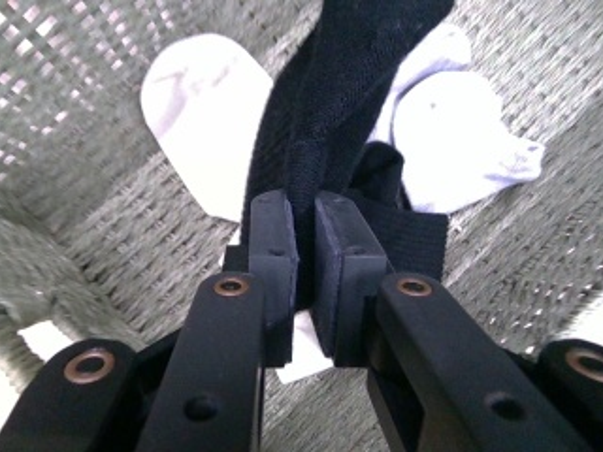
> quick q: the spot at column 406, row 403 farther from cam than the spot at column 502, row 206? True or false?
false
> Give the 3D distance separating the spot at column 432, row 208 and the spot at column 406, row 403. In cm, please.
~17.8 cm
> I want the depth gap: how far behind the spot at column 451, row 407 is the spot at column 61, row 219, in cm?
~18.2 cm
> Please compute the straight-line distance between the spot at column 61, row 219 and the spot at column 189, row 174. In cm, please.
~8.2 cm
